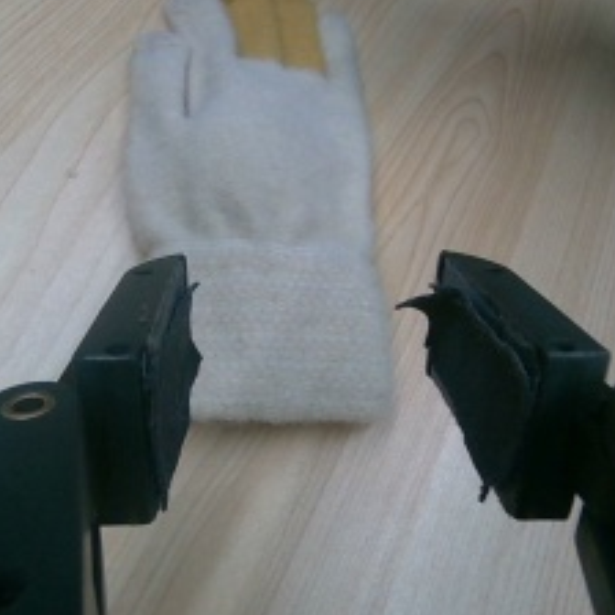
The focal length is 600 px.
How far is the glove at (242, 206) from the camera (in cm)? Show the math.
Actual size ≈ 8.4 cm
Edge pixels: (131, 218), (368, 194)
Apparent size = √((368 − 131)² + (218 − 194)²) = 238 px
Depth = focal length × actual size / apparent size = 600 × 8.4 / 238 = 21.2 cm
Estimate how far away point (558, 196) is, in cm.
24.0
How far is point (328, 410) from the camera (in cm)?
17.2
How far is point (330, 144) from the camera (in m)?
0.222
